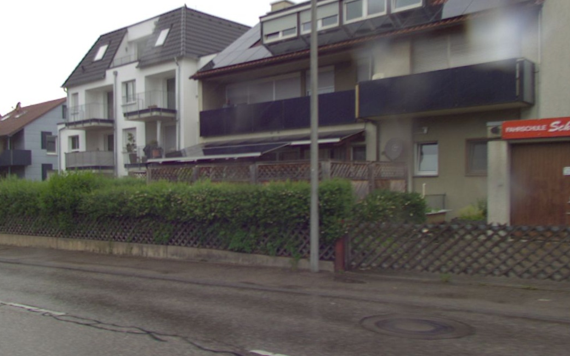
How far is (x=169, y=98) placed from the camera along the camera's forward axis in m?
32.9

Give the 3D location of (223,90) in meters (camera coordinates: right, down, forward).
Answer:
(-3.14, -4.27, 27.49)

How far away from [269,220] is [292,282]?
1998mm

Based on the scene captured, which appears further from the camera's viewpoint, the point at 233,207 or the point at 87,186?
the point at 87,186

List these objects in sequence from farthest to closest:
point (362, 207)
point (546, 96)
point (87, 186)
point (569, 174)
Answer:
point (546, 96) > point (87, 186) > point (569, 174) > point (362, 207)

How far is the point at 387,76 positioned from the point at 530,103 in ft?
15.5

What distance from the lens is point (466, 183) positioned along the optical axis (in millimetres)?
19110

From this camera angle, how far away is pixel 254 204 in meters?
11.4

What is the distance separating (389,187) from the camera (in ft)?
44.3

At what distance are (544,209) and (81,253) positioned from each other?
1154 cm

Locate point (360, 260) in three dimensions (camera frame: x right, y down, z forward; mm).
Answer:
(1370, 1486, 10435)

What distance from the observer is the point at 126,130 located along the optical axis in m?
32.2

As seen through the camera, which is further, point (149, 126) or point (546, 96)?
point (149, 126)

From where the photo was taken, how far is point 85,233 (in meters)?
14.5

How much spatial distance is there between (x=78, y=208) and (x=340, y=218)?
7.70 metres

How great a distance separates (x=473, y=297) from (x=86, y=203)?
9575 mm

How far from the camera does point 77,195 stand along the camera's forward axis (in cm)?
1419

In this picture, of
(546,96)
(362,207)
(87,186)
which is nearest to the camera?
(362,207)

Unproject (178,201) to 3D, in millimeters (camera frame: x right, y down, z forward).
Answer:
(-2463, 515, 12409)

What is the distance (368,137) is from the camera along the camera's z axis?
69.0ft

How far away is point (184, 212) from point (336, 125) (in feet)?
34.9

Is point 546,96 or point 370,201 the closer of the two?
point 370,201

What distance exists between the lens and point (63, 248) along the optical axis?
584 inches
